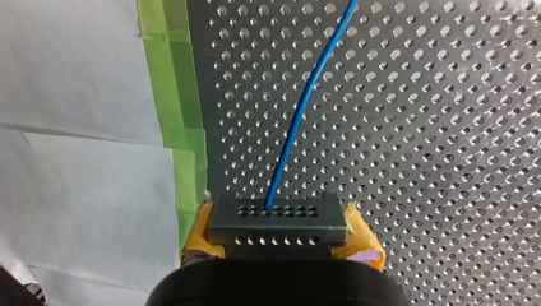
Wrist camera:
The table at 447,128 and pixel 509,27 sit about 3.9 inches from each other.
Along the camera's viewing axis, pixel 489,42 is 13.0 inches out.
The direct distance between pixel 373,128 and pixel 161,121 works out to 8.9 inches.
The actual distance between pixel 489,42 and pixel 475,293 is close to 11.1 inches.
distance from pixel 3,236 to pixel 92,55 is roughly 14.2 inches
